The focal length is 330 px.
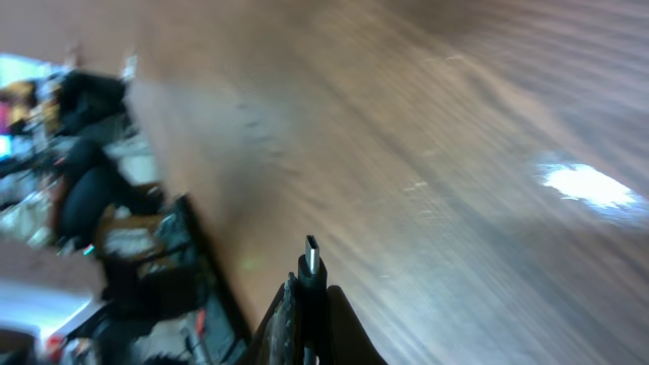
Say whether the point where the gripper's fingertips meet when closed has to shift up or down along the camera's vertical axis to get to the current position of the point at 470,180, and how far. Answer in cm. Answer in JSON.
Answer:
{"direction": "up", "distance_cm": 3.5}

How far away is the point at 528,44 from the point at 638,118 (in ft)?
0.219

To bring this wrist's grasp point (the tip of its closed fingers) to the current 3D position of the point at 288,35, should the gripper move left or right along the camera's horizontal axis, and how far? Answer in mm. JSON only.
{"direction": "left", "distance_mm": 34}

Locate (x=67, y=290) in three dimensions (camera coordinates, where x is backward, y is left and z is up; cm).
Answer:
(-30.4, 23.7, -10.2)

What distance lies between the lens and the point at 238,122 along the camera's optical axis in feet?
1.349

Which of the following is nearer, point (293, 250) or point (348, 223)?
point (348, 223)

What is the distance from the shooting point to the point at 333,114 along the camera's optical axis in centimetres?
29.8

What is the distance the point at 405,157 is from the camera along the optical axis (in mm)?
246

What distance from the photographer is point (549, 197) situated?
18.2 cm

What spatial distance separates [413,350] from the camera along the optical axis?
24.3 cm

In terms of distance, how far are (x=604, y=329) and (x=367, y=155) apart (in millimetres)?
177

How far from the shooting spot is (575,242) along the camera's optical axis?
0.174 metres

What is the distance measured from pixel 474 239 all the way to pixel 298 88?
0.703ft

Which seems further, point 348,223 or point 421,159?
point 348,223

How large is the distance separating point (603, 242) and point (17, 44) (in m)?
0.876

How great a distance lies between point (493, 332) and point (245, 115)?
1.080 ft

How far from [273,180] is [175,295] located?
197 millimetres

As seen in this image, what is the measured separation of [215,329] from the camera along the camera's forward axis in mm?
404

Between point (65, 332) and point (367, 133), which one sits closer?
point (367, 133)

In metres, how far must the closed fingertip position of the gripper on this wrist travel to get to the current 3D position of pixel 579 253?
0.158

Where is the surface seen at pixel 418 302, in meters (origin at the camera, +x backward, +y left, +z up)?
(-0.240, -0.071, -0.089)

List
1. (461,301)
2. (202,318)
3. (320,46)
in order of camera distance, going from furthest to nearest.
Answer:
(202,318) → (320,46) → (461,301)

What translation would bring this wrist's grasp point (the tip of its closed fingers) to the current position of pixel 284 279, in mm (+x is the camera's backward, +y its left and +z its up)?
(-255, 39, -70)

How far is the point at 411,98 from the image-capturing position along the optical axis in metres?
0.242

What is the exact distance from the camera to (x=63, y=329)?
32.7 cm

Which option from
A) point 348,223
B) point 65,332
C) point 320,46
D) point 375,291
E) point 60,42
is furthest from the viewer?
point 60,42

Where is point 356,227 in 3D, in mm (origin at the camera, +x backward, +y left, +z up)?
(-280, -30, -40)
